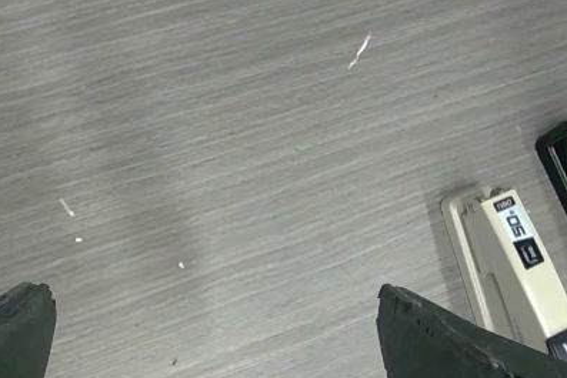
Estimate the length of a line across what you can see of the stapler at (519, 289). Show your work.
Real size ~ 5.3 cm
Edge pixels: (474, 313), (555, 271)
Size in the image = sqrt((555 - 474)**2 + (313 - 271)**2) = 91 px
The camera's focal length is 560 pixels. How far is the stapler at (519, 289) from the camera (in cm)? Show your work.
Depth = focal length * real size / size in the image = 560 * 5.3 / 91 = 32.6 cm
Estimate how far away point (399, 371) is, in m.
0.131
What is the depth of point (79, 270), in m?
0.293
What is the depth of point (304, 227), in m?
0.317
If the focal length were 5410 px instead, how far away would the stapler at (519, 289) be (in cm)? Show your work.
Depth = focal length * real size / size in the image = 5410 * 5.3 / 91 = 315.1 cm
